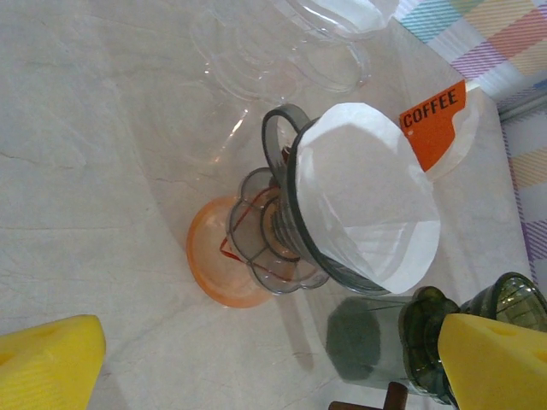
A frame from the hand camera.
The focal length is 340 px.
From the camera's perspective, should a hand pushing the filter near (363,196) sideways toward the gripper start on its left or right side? Right
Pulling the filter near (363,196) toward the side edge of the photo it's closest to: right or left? Right
